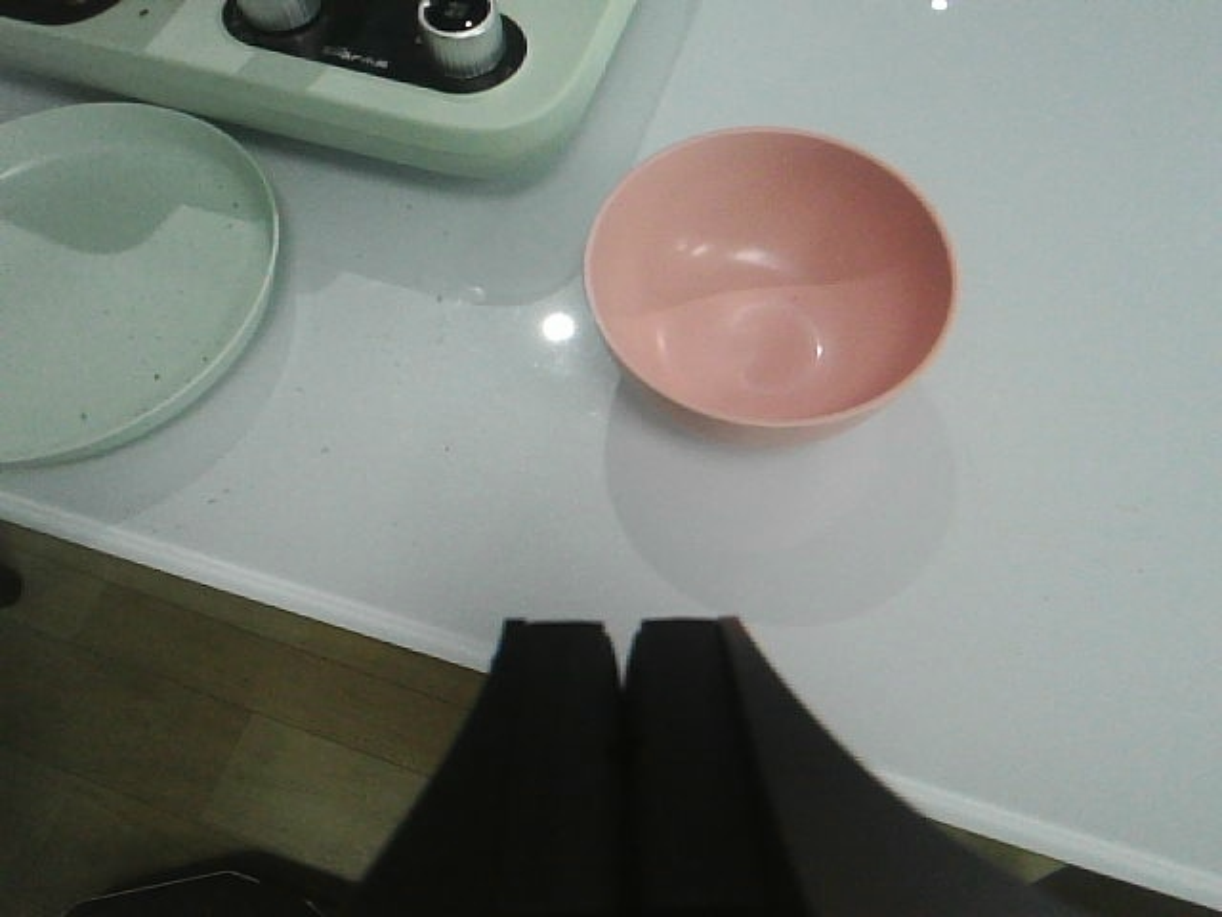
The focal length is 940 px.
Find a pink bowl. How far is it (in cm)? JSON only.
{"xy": [770, 272], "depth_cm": 39.1}
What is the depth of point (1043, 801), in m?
0.31
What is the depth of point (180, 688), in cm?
113.3
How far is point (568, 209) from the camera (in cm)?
43.0
